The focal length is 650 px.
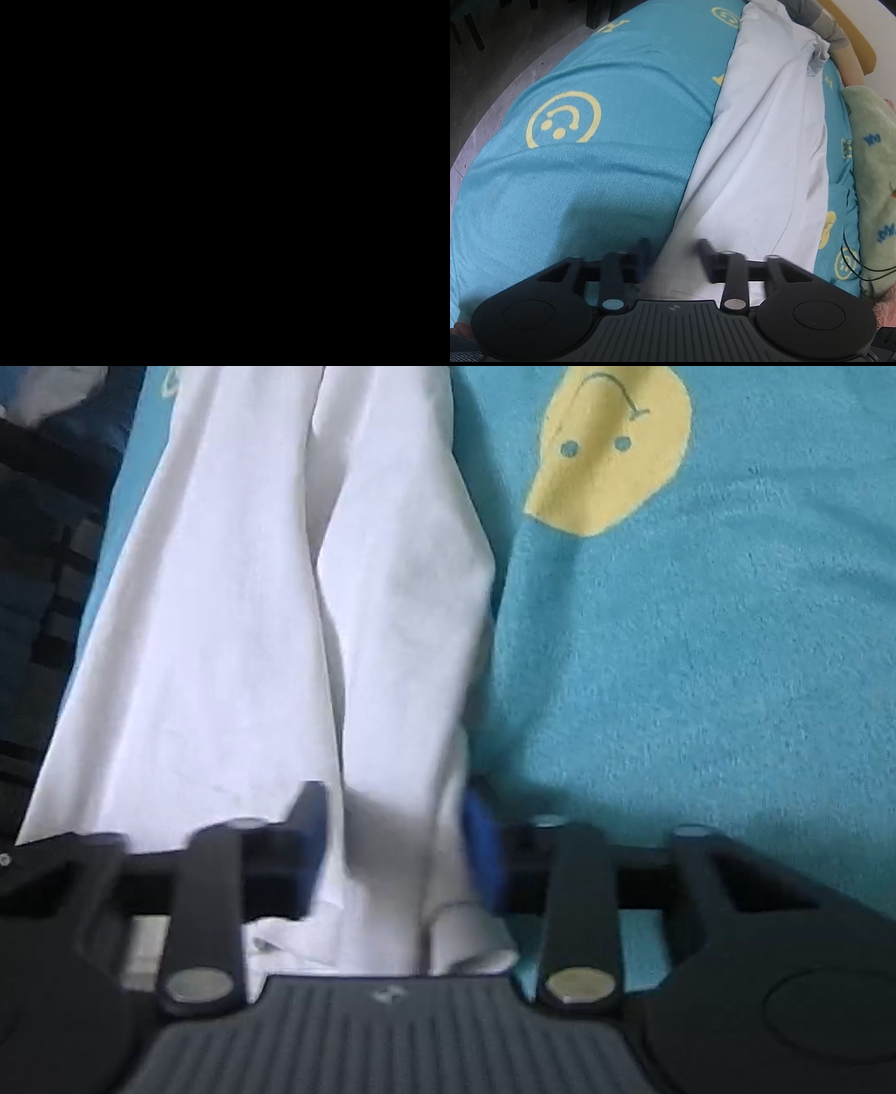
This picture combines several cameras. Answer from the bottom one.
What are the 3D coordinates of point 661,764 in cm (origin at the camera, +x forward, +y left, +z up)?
(15.4, -5.2, -0.9)

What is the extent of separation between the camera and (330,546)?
0.700ft

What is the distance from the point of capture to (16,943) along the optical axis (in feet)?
0.186

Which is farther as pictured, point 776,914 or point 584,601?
point 584,601

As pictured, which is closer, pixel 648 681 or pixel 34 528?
pixel 648 681

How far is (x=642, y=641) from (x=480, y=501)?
75 mm

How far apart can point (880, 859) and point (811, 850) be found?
0.017 metres

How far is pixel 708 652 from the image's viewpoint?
0.153m

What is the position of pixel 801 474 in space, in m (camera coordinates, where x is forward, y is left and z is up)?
(0.148, -0.097, 0.064)

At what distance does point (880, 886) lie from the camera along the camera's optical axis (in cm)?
11.7

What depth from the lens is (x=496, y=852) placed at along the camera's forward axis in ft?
0.331

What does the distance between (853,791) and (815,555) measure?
0.194 ft

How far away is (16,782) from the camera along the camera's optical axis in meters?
1.123

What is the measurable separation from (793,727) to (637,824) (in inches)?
1.73

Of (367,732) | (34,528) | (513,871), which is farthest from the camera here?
(34,528)

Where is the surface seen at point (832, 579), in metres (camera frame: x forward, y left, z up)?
(0.138, -0.096, 0.034)

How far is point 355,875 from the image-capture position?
0.147 m

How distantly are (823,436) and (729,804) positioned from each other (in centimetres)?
10.4

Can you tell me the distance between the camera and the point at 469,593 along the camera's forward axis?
0.592ft

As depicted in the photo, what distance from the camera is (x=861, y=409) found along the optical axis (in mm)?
143

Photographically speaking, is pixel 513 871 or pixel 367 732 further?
pixel 367 732

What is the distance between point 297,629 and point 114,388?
0.900m

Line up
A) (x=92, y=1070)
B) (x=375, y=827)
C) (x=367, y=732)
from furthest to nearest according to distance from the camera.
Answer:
(x=367, y=732) → (x=375, y=827) → (x=92, y=1070)
